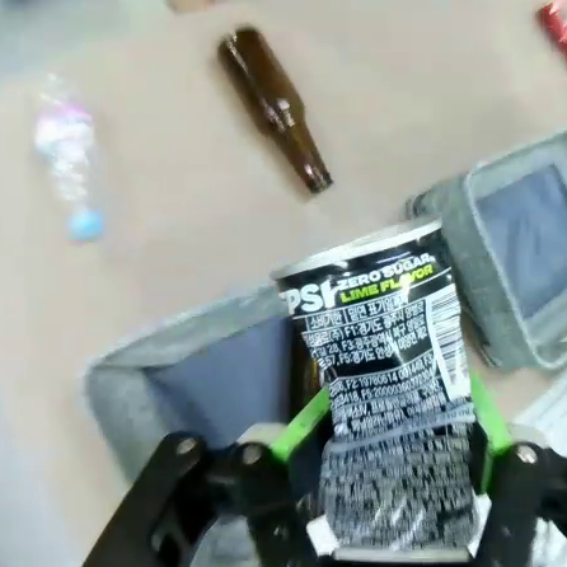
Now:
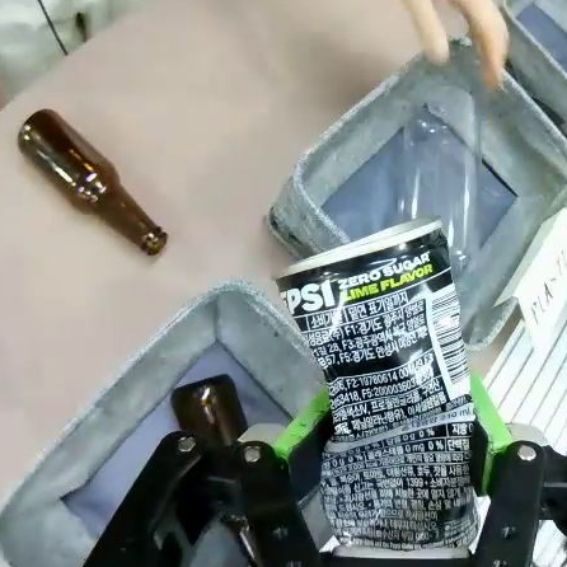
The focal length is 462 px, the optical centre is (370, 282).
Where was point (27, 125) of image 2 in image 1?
[234, 34]
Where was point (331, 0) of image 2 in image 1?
[500, 46]
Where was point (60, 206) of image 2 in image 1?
[234, 119]
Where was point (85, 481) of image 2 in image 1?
[174, 363]
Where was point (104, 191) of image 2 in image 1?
[292, 123]
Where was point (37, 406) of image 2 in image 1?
[149, 281]
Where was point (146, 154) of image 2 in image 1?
[325, 109]
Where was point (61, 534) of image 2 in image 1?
[130, 405]
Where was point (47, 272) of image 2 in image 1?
[204, 169]
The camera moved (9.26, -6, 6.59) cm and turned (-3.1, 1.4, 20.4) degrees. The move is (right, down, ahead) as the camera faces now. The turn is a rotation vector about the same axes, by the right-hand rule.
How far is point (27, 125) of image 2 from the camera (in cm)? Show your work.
Match in image 1: (234, 34)
Lens distortion: too large to triangulate
Depth by eye ≈ 33.0 cm
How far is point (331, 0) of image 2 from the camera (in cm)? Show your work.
Match in image 1: (500, 46)
Lens distortion: too large to triangulate
Depth by eye ≈ 53.5 cm
